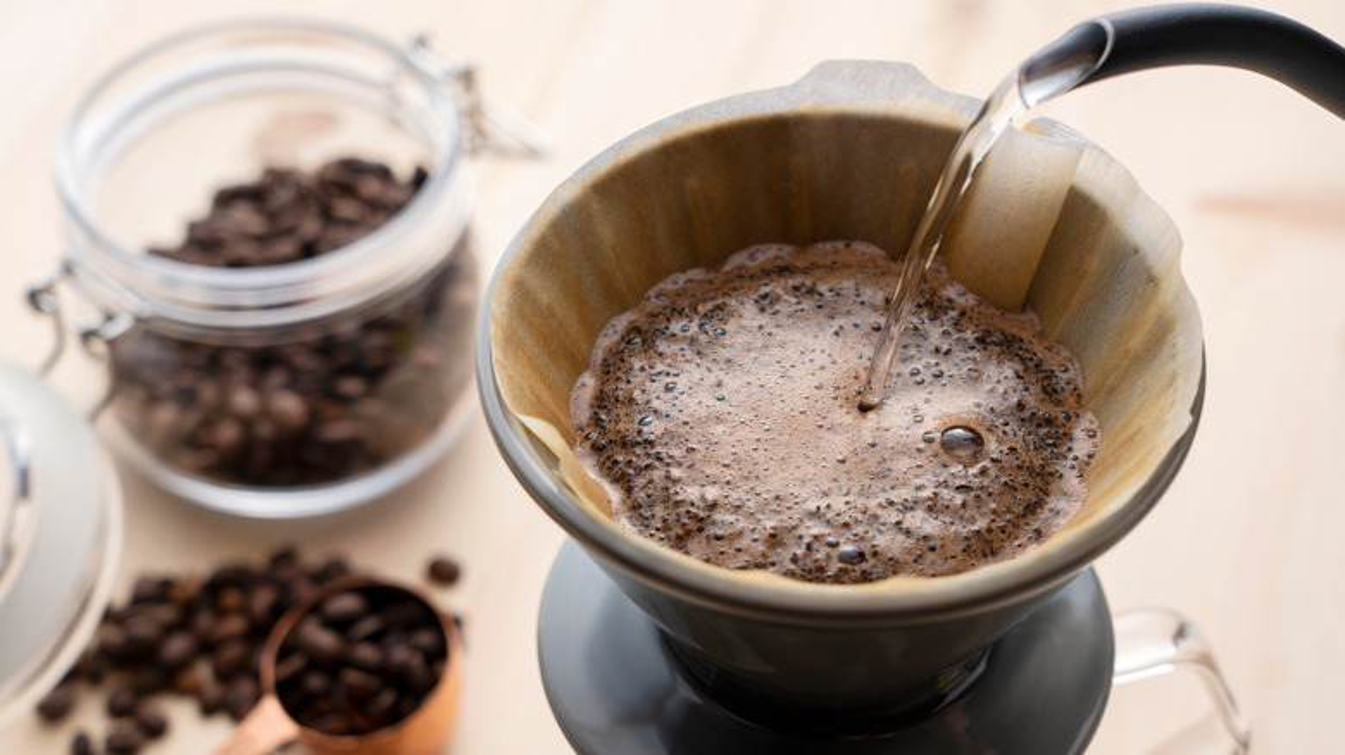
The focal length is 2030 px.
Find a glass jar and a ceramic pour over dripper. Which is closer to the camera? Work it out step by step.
Glass jar: pixel (273, 328), depth ≈ 46.5 cm
Ceramic pour over dripper: pixel (871, 197), depth ≈ 33.6 cm
Comparison: 33.6 < 46.5
Answer: ceramic pour over dripper
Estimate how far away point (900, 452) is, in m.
0.321
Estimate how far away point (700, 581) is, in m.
0.288
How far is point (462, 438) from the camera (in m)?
0.499
